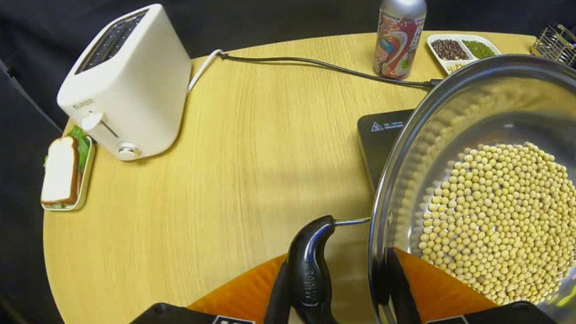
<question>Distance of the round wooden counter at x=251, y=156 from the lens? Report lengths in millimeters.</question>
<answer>Estimated at 338mm.</answer>
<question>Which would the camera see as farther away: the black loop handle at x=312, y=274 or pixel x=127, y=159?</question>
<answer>Pixel x=127, y=159.</answer>
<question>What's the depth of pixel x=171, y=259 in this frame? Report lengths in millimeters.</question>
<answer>Approximately 281mm.</answer>
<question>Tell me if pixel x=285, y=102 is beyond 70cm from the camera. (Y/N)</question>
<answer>N</answer>
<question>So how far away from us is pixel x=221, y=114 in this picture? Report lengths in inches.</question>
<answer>The camera is 15.2in from pixel x=221, y=114.</answer>
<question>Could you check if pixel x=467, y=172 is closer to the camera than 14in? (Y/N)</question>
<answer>Y</answer>
